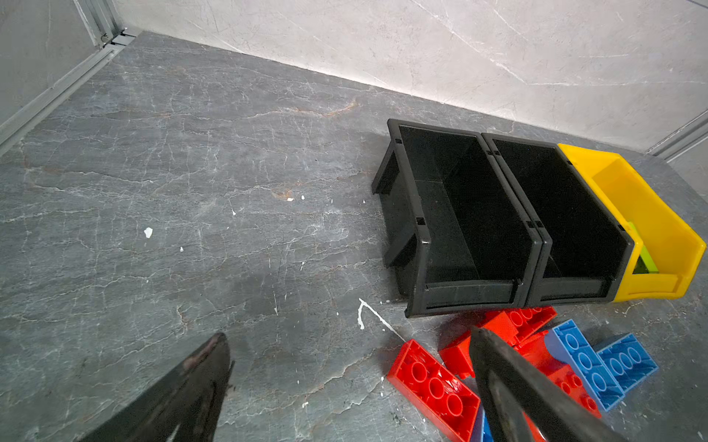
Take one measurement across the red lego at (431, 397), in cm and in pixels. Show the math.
True size ≈ 3.6 cm
Opposite edges: (420, 410), (452, 374)
Apparent size = √((452 - 420)² + (410 - 374)²) = 48 px
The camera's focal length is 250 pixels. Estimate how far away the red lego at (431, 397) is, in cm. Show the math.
Distance = focal length × true size / apparent size = 250 × 3.6 / 48 = 18.8 cm
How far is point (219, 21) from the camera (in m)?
0.412
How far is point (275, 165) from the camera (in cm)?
30.2
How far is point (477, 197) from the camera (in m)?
0.284
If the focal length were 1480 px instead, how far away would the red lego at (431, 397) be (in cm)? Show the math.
Distance = focal length × true size / apparent size = 1480 × 3.6 / 48 = 111.0 cm
